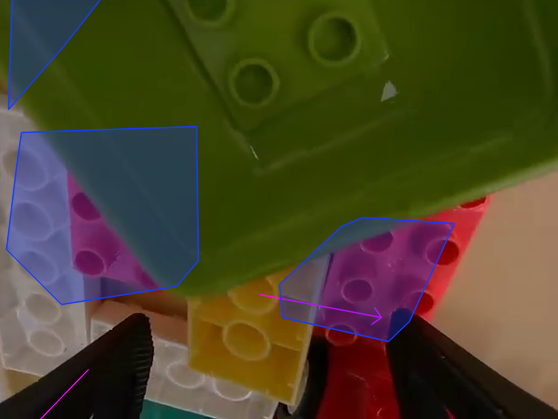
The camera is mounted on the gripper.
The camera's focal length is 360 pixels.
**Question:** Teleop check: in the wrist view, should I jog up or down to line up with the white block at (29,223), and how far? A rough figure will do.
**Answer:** Up by 2 centimeters

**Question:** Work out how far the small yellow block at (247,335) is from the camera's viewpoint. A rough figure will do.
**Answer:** 9 centimeters

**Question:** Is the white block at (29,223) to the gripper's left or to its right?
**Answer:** Left

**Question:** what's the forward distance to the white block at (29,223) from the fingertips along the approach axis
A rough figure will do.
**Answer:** 2 centimeters

